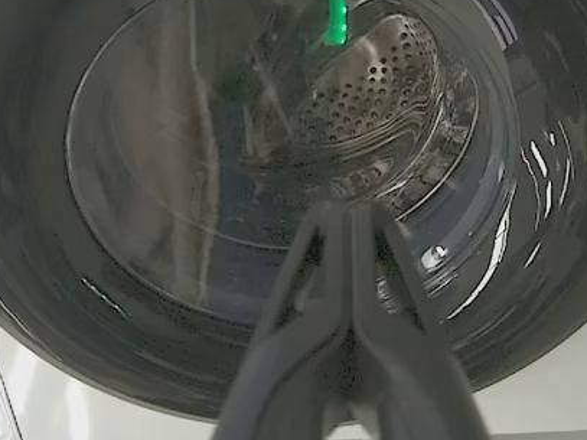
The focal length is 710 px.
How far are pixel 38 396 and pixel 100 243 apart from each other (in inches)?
6.96

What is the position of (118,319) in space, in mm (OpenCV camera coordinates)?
(-119, 67, 515)

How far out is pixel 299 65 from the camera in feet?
1.555

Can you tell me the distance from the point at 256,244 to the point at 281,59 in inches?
5.81

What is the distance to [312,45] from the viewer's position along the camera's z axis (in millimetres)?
464

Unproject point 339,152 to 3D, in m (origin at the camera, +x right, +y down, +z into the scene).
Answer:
(0.035, -0.049, 0.524)

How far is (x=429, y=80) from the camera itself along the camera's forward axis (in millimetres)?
471

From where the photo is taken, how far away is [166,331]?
530 mm

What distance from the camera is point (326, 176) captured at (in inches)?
21.06

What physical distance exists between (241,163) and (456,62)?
170mm

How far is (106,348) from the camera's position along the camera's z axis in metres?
0.518

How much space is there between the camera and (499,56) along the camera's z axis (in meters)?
0.401

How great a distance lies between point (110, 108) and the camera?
17.67 inches

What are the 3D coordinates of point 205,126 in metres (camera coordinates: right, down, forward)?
(-0.060, -0.064, 0.493)

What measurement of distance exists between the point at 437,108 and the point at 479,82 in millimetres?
48

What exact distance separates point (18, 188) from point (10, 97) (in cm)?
6.4

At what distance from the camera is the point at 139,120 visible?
468mm

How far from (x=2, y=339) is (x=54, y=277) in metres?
0.109
